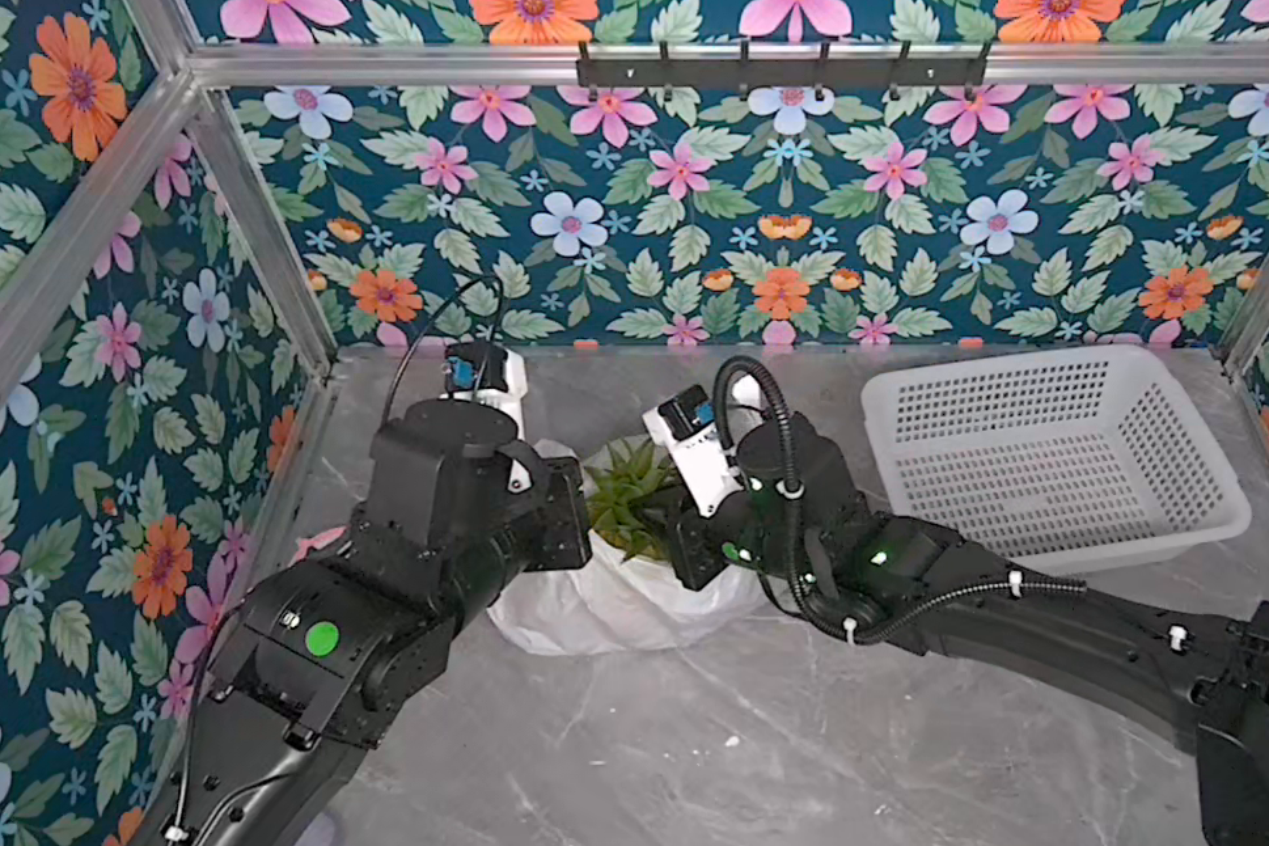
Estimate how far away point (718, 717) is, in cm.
92.2
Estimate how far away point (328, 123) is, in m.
1.01
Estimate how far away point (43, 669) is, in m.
0.79
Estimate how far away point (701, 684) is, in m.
0.95
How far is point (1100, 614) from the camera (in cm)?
53.8
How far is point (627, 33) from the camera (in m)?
0.94
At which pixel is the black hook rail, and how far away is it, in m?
(906, 70), 0.931 m
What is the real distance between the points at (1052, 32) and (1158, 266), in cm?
35.9
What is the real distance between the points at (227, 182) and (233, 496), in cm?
34.6
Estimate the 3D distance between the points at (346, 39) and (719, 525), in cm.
62.9
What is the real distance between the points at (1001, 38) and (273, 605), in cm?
84.2
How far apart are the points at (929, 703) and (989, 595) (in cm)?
39.7
